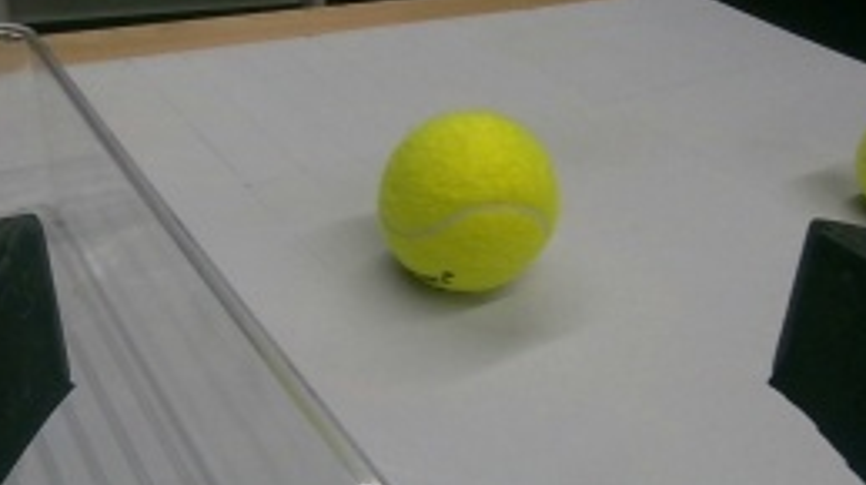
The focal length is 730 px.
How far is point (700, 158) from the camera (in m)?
0.404
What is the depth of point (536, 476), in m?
0.216
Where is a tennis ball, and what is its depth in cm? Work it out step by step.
Position in the image: (469, 192)
Edge pixels: (379, 200), (556, 200)
Apparent span = 556 − 379 = 177 px
Real span ≈ 6.3 cm
Depth = focal length × real span / apparent span = 730 × 6.3 / 177 = 26.0 cm
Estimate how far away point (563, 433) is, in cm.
23.2
